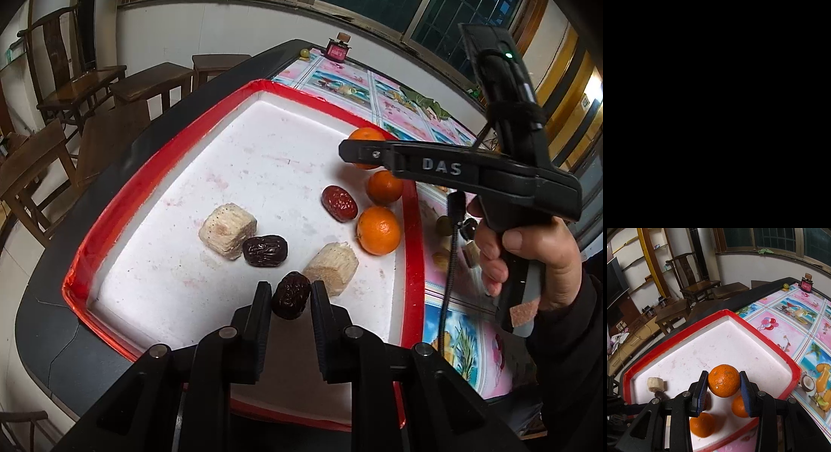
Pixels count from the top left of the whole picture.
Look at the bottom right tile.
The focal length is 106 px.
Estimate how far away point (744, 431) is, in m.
0.096
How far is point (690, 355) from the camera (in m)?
0.204
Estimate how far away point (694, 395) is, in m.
0.078
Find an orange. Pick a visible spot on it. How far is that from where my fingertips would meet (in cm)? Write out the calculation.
Where the fingertips would meet: pixel (723, 375), depth ≈ 12.9 cm
Orange: pixel (724, 380), depth ≈ 10.0 cm
Forward = object depth − fingertip depth = 10.0 − 12.9 = -2.9 cm
Right of the fingertips ≈ 0.0 cm
Down from the fingertips ≈ -0.3 cm
Distance = √(forward² + right² + down²) = √((-2.9)² + 0.0² + (-0.3)²) = 2.9 cm
